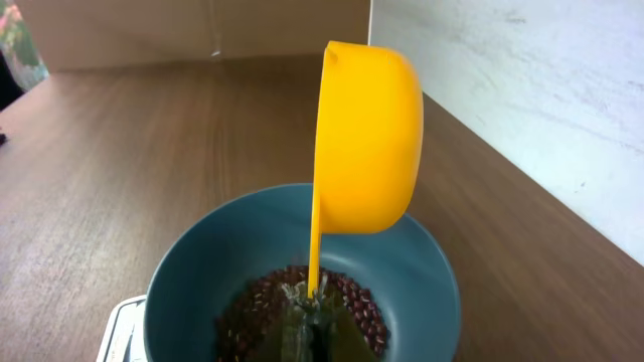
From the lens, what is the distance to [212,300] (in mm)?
224

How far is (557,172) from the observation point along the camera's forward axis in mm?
397

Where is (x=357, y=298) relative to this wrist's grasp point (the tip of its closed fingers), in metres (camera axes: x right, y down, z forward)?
(0.028, 0.052, 0.145)

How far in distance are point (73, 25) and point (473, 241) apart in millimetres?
935

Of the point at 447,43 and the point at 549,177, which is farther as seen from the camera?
the point at 447,43

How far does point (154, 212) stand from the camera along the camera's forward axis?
37.9 centimetres

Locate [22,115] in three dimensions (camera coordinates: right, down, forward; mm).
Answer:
(-539, -119, 588)

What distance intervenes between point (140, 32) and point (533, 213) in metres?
0.890

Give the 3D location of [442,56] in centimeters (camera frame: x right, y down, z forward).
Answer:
(22.8, -22.9, 60.3)

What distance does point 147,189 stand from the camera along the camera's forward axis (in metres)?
0.414

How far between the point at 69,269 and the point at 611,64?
569 millimetres

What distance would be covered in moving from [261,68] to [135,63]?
326 millimetres

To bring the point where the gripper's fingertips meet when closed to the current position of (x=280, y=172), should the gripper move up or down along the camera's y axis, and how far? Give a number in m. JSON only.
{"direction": "up", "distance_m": 0.046}

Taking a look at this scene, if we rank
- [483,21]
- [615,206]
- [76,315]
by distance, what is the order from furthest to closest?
[483,21], [615,206], [76,315]

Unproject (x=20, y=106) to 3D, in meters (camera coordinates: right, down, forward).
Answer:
(-0.572, -0.143, 0.620)

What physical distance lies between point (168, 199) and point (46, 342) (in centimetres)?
17.9

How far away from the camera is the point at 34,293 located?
0.291 meters

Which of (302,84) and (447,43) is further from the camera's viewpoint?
(302,84)

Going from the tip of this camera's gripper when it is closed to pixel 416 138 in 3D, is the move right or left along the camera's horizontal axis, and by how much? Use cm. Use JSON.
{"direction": "right", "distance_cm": 3.0}

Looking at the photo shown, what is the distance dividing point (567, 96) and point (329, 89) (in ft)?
1.309

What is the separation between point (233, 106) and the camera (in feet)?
2.036

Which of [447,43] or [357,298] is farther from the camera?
[447,43]

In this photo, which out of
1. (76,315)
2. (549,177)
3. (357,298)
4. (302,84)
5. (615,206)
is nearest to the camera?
(357,298)

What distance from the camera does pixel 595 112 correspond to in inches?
13.55

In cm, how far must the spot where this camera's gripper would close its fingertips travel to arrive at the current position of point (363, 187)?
3.6

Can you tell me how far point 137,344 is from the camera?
0.238 metres

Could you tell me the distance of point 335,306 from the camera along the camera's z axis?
77 mm
